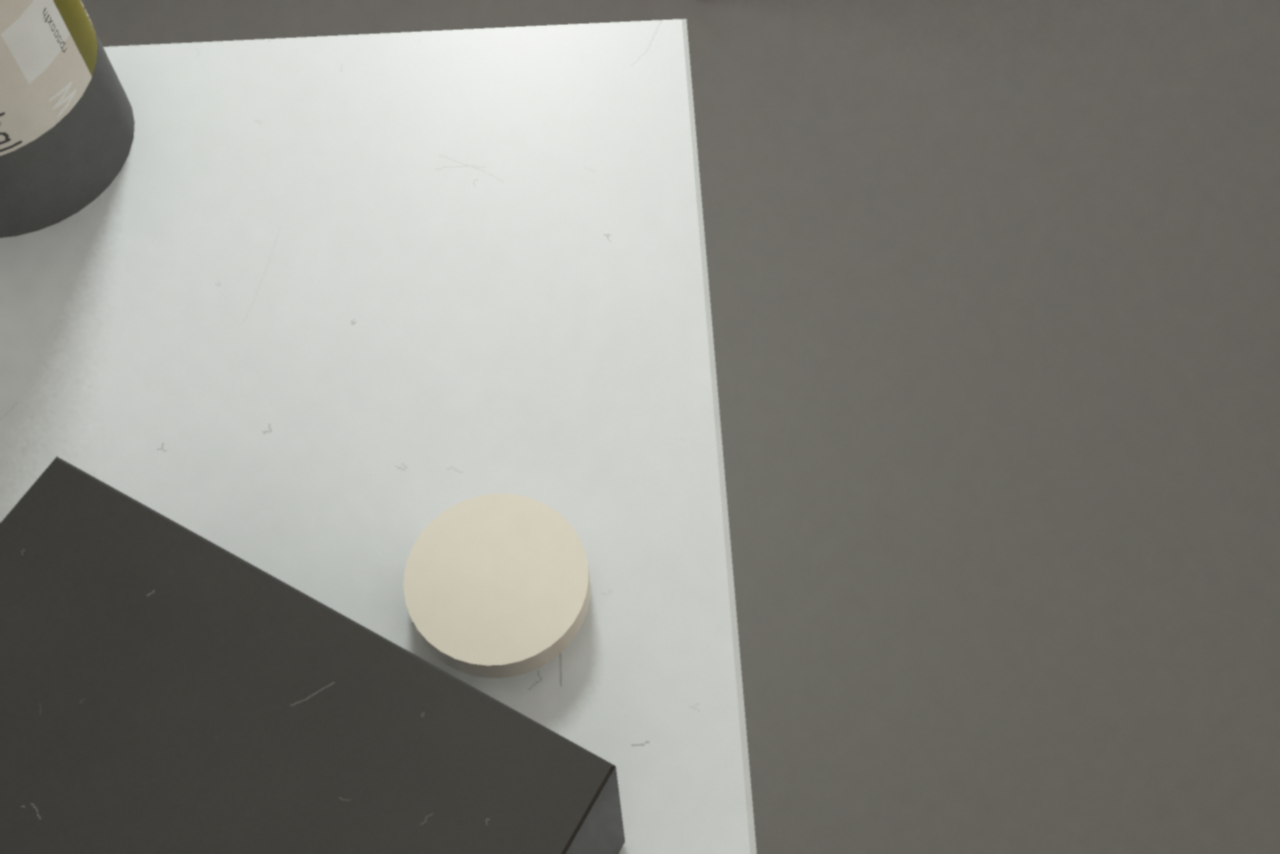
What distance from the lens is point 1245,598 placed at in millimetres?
1315

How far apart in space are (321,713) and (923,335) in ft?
3.904

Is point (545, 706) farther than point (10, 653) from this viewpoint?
Yes

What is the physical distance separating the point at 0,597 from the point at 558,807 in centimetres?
15.1

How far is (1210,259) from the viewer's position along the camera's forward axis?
4.916 feet

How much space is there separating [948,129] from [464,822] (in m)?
1.387

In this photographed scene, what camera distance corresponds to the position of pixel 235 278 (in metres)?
0.499

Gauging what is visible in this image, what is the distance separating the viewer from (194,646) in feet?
1.142

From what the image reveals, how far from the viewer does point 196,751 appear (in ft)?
1.101

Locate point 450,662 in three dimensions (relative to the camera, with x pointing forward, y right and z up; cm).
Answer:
(42.4, -5.7, -7.0)

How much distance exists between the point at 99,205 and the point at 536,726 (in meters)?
0.291

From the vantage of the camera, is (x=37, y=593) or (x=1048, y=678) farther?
(x=1048, y=678)

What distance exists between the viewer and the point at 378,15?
168.9cm

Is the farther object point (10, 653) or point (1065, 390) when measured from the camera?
point (1065, 390)

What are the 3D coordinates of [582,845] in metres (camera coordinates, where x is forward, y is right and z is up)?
(0.339, -0.014, -0.100)

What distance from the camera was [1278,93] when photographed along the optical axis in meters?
1.606

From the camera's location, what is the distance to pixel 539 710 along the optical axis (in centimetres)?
42.2

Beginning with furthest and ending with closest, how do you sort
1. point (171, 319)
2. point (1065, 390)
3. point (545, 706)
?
1. point (1065, 390)
2. point (171, 319)
3. point (545, 706)

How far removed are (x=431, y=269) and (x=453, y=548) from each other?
114 millimetres

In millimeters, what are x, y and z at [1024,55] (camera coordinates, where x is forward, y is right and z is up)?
(1640, 444, 429)

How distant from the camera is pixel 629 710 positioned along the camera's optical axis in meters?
0.421

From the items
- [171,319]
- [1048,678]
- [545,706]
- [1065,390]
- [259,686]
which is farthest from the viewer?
[1065,390]

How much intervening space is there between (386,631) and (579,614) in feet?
0.199
